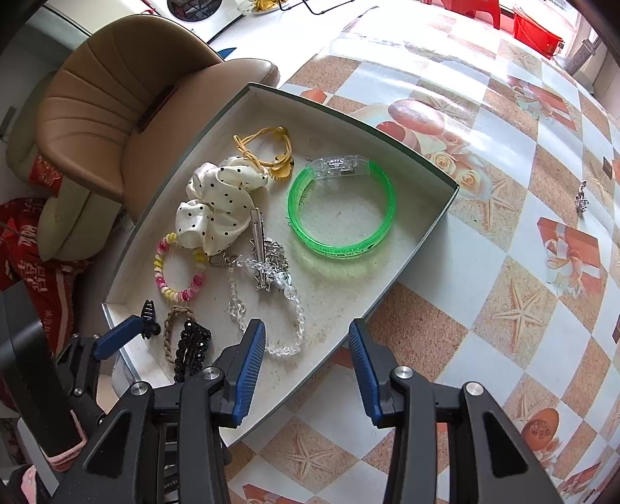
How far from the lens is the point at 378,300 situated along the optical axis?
0.13 meters

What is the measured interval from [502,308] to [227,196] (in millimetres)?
216

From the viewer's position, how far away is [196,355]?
178mm

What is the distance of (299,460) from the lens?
15.1 centimetres

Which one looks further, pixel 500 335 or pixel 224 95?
pixel 224 95

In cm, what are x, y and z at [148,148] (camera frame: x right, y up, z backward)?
(-40.4, 26.5, -48.7)

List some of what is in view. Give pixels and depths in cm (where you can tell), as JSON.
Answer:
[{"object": "clear bead bracelet", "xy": [268, 307]}, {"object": "pink-yellow spiral tie", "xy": [179, 267]}, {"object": "patterned tablecloth", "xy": [514, 271], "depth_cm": 13.7}, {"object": "shallow grey tray", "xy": [438, 211]}, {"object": "dotted scrunchie", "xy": [220, 203], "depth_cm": 17.2}, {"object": "green bangle", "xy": [341, 207]}]

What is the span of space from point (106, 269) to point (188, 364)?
1.44 m

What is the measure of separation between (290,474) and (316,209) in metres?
0.23

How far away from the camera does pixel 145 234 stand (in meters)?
0.21

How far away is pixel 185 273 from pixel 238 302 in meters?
0.07

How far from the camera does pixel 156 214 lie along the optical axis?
0.21 metres

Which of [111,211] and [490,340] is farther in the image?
[111,211]

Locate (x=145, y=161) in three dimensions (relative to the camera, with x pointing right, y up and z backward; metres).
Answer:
(-0.397, 0.225, -0.477)

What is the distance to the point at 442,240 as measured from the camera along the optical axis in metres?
0.16

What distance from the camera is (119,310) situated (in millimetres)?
222

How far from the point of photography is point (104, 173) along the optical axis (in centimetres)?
46.7

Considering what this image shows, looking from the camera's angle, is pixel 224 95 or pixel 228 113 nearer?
pixel 228 113
